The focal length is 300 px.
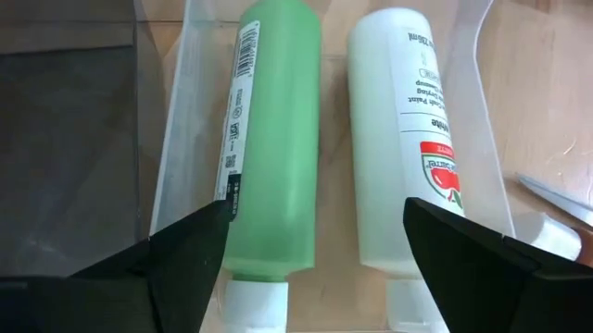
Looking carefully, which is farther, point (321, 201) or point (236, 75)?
point (321, 201)

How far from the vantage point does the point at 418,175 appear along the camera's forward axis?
0.426 ft

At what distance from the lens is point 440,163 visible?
132 mm

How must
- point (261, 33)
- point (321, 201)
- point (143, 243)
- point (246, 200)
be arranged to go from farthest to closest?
point (321, 201) > point (261, 33) > point (246, 200) > point (143, 243)

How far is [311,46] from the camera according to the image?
5.88 inches

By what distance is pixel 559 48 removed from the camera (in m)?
0.23

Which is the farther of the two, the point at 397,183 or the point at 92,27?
the point at 92,27

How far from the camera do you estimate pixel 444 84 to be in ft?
0.69

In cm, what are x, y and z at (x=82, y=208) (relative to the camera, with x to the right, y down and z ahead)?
(-11.7, 2.3, 16.2)

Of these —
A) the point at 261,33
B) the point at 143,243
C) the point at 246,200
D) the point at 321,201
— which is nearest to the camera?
the point at 143,243

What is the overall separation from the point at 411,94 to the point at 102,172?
0.563 ft

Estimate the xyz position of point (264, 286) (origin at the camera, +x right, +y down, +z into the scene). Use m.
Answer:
(-0.013, 0.049, 0.121)

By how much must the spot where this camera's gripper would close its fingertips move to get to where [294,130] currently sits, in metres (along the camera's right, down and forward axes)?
(-0.012, -0.034, 0.021)

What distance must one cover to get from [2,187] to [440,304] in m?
0.22

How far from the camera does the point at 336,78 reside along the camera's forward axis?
203 millimetres

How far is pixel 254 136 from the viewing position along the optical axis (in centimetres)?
12.7

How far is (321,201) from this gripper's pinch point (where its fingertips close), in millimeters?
67

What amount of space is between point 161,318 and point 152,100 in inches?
6.12

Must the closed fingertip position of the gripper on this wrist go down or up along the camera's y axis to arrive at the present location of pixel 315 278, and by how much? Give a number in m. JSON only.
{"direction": "down", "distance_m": 0.042}

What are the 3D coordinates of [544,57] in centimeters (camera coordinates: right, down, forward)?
(19.0, -8.3, 22.7)

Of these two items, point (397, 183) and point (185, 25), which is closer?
point (397, 183)

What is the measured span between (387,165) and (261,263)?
70 millimetres

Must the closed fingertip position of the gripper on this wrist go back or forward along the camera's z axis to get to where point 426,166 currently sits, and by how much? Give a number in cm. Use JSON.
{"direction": "forward", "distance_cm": 2.2}

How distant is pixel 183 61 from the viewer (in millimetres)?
196

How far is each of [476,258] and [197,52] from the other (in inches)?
7.67

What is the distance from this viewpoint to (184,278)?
72 millimetres

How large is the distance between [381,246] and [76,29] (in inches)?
8.62
